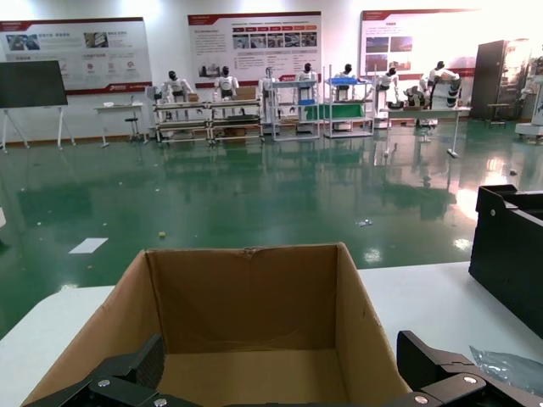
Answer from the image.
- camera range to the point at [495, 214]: 0.509 metres
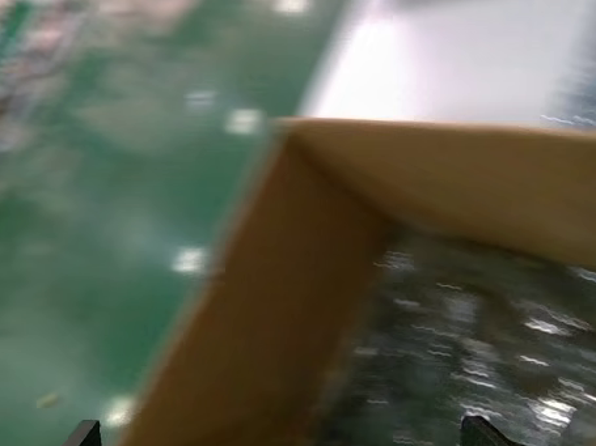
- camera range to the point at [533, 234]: 0.304 metres
